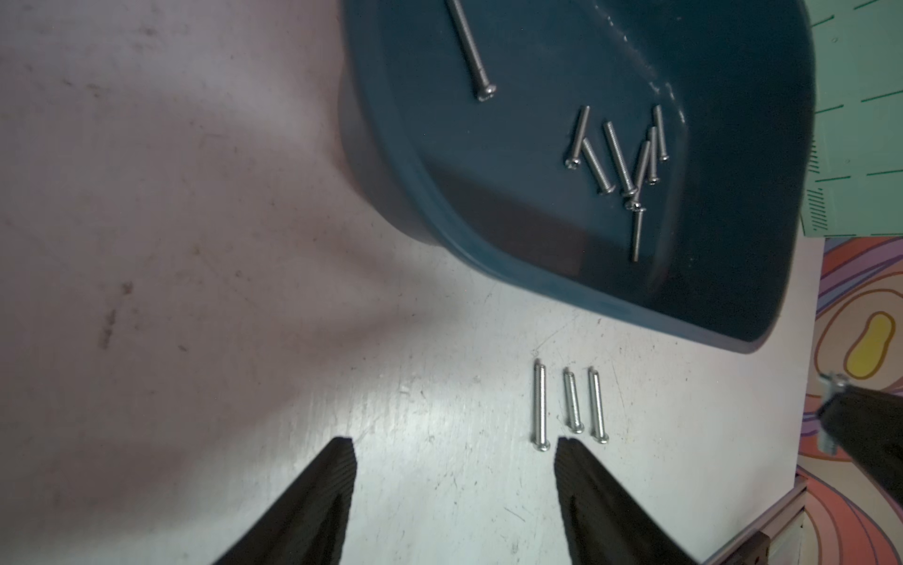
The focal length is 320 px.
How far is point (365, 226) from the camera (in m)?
0.118
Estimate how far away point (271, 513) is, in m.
0.066
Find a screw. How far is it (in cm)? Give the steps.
Location: (575, 424)
Edge pixels: (565, 369), (577, 433)
Apparent size = √((577 - 565)² + (433 - 369)²) = 65 px
Real size ≈ 3.5 cm
Depth = focal length · real size / apparent size = 320 · 3.5 / 65 = 17.2 cm
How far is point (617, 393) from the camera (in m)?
0.211
